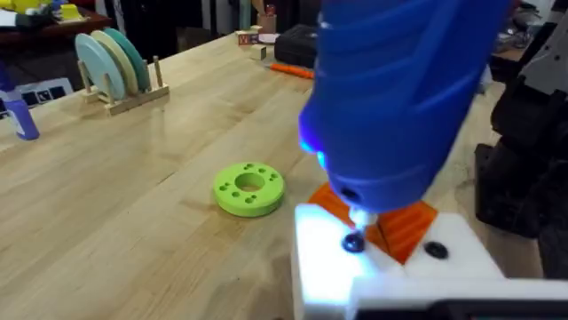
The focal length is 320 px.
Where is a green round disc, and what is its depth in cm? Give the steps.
Pixel: (249, 186)
Endpoints: (214, 190), (283, 190)
Size in pixels = 283 - 214 = 69 px
Physical size ~ 8.5 cm
Distance from the camera = focal length * physical size / size in pixels = 320 * 8.5 / 69 = 39.4 cm
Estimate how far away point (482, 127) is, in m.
0.62
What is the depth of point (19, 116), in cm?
46.3
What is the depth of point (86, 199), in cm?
39.2
